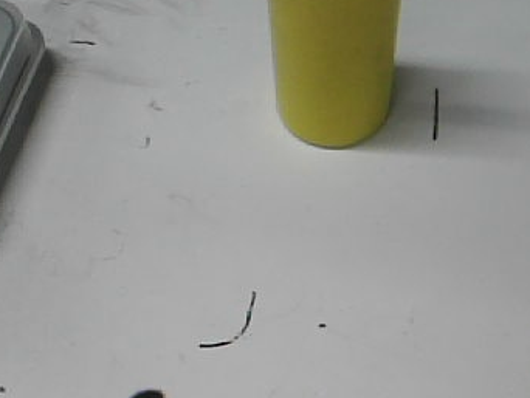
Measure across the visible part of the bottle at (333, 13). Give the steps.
Actual size ≈ 5.9 cm
Endpoints: (270, 13), (400, 13)
Apparent size = 400 − 270 = 130 px
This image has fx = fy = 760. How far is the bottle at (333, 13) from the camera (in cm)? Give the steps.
Distance = focal length × actual size / apparent size = 760 × 5.9 / 130 = 34.5 cm
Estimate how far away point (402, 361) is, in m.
0.35
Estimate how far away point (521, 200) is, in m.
0.40
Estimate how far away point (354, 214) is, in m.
0.39
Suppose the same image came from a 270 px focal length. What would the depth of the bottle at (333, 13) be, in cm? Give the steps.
Distance = focal length × actual size / apparent size = 270 × 5.9 / 130 = 12.3 cm
